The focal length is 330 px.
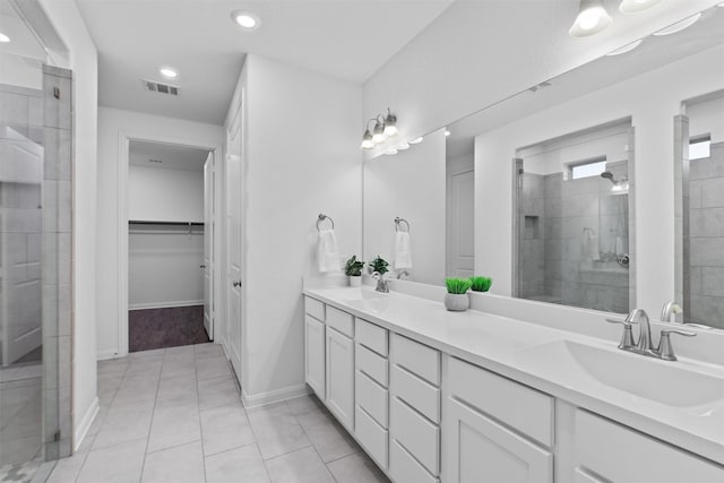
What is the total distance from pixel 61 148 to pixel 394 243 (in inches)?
84.0

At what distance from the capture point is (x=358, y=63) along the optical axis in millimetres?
2623

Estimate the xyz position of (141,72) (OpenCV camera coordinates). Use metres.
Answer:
(-1.83, -1.40, 2.76)

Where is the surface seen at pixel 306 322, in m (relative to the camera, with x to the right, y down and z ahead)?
(-0.44, 0.63, 2.58)

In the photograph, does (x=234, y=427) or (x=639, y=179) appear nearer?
(x=639, y=179)

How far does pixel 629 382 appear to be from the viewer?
3.39ft

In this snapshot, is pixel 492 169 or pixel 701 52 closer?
pixel 701 52

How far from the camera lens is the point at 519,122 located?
5.41 feet

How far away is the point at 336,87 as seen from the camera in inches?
111

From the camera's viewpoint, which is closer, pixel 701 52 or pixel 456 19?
pixel 701 52

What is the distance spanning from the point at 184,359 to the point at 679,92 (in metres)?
4.05

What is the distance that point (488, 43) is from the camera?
1.76 metres

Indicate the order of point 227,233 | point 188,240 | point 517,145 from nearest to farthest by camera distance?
1. point 517,145
2. point 227,233
3. point 188,240

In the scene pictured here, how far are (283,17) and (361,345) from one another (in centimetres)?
204

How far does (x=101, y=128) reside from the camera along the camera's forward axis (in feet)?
11.1

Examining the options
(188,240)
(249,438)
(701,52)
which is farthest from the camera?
(188,240)

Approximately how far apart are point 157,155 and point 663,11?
5719mm

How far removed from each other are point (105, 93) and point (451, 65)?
3.17m

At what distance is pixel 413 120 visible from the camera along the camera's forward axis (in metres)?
2.36

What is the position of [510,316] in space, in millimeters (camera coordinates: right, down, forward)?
(739, 371, 1647)

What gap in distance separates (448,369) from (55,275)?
2.12 m

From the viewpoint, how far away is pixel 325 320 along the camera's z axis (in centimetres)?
224

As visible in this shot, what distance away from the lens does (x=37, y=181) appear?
66.9 inches
